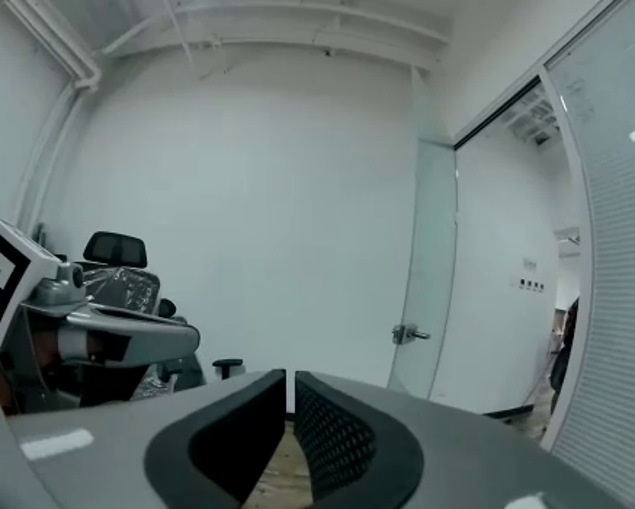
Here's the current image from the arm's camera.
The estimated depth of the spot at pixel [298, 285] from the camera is 151 centimeters.
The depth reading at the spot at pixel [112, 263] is 87 centimeters.
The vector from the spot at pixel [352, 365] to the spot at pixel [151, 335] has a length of 161 centimeters.
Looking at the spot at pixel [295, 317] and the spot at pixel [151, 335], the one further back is the spot at pixel [295, 317].
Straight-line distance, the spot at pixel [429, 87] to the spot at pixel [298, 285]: 219 centimeters.
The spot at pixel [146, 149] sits 150 centimeters from the camera.
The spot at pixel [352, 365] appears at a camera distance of 149 centimeters.
